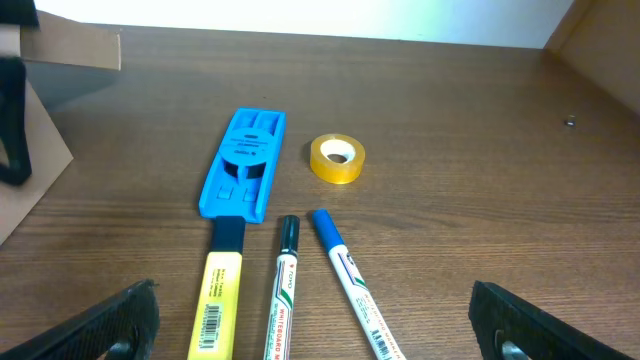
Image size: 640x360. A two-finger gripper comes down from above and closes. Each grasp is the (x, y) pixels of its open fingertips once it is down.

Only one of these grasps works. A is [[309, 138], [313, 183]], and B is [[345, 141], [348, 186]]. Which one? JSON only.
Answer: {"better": "B", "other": "slips"}

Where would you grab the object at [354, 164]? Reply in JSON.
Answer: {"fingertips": [[300, 155], [372, 168]]}

